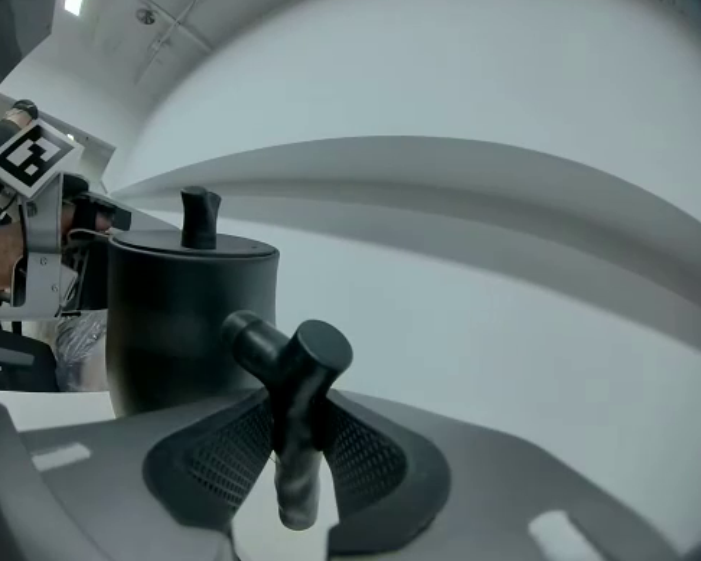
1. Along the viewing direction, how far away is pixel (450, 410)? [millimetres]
383
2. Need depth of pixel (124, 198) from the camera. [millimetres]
1586
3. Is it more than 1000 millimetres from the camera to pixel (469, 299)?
no
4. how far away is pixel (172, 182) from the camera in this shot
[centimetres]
86.8
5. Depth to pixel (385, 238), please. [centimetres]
49.5
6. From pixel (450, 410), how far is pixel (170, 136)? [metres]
1.677
